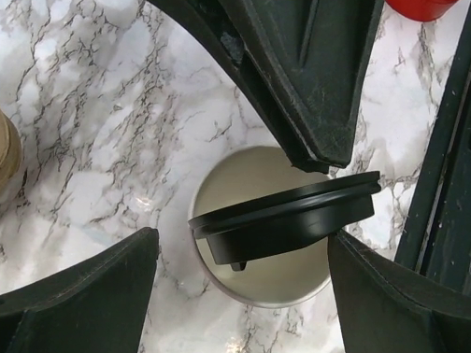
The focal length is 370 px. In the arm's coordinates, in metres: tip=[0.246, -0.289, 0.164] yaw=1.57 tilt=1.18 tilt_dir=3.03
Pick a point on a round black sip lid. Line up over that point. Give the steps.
Round black sip lid: at (287, 220)
Spot straight below the gripper: (241, 238)
Offset right in the image: about 0.011 m
Offset up in the image: about 0.003 m
Image right, in the arm's axes = (cos(yaw), sin(yaw)) = (cos(1.57), sin(1.57)) = (0.001, 1.000)
Image up, in the arm's axes = (-sin(yaw), cos(yaw)) = (-1.000, 0.001)
Move = offset right * image right + offset up * image up = 0.011 * (0.001, 1.000) + 0.003 * (-1.000, 0.001) = (-0.003, 0.011) m
Target = tip + move = (0.246, -0.289) + (-0.003, 0.011) = (0.243, -0.278) m
Distance to move = sqrt((-0.003)^2 + 0.011^2) = 0.011 m
Lined up before moving (within 0.02 m)? 0.011 < 0.02, so yes
